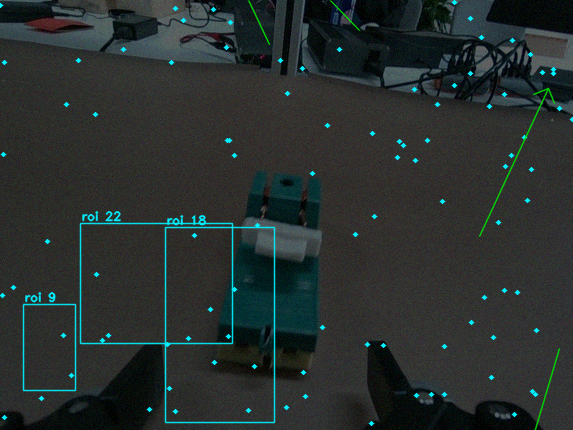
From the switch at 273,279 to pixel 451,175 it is 25.2 cm.
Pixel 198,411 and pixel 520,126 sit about 54.7 cm from each other.
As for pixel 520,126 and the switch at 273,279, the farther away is pixel 520,126.
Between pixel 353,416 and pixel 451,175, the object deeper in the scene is pixel 451,175.
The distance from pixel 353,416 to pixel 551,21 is 85.9 cm.
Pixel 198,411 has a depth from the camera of 13.9 cm.
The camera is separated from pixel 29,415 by 13.2 cm.
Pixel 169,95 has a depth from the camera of 43.0 cm.
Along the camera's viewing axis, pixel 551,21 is 67.5 cm out.
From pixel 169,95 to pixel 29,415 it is 37.9 cm.
